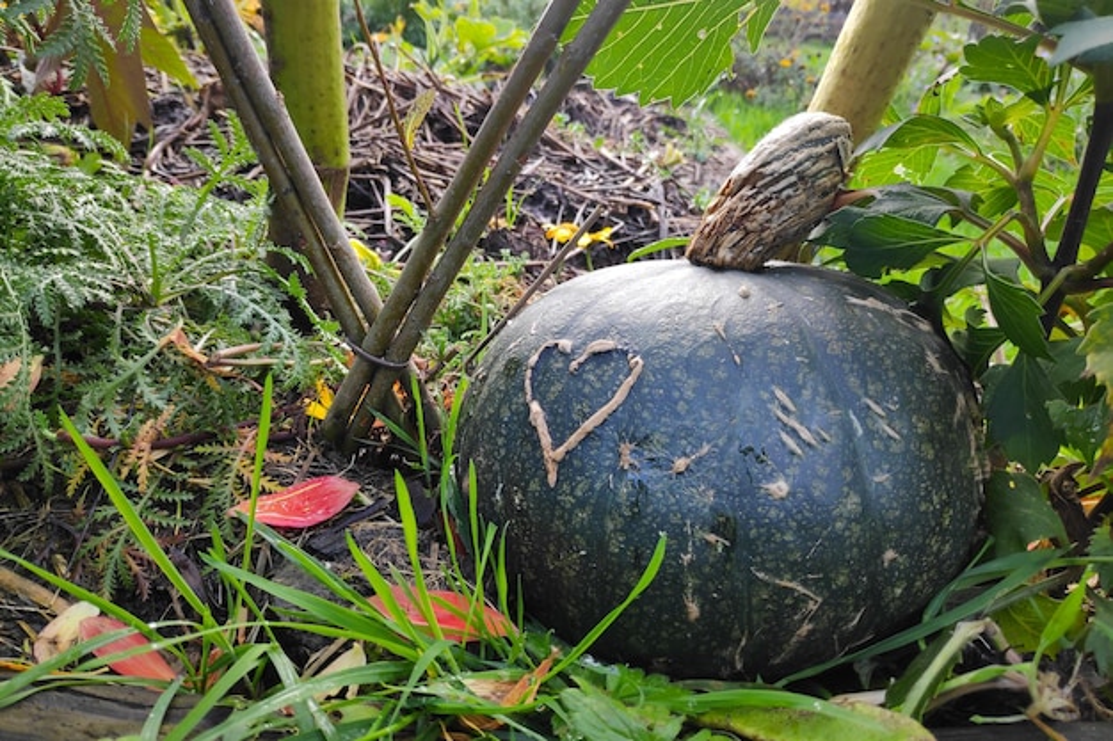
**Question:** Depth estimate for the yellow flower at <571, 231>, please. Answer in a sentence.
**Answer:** The distance between the camera and the yellow flower at <571, 231> comes out to 0.854 metres.

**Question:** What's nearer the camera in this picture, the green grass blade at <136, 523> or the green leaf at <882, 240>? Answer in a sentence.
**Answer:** Between the green grass blade at <136, 523> and the green leaf at <882, 240>, the one more in the foreground is the green grass blade.

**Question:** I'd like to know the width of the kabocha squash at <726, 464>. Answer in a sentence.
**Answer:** The width of the kabocha squash at <726, 464> is 0.206 metres.

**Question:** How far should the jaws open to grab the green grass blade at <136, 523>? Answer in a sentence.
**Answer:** Edge to edge, the green grass blade at <136, 523> spans 0.005 metres.

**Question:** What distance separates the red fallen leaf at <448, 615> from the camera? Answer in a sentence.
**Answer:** The distance from the camera to the red fallen leaf at <448, 615> is 0.492 metres.

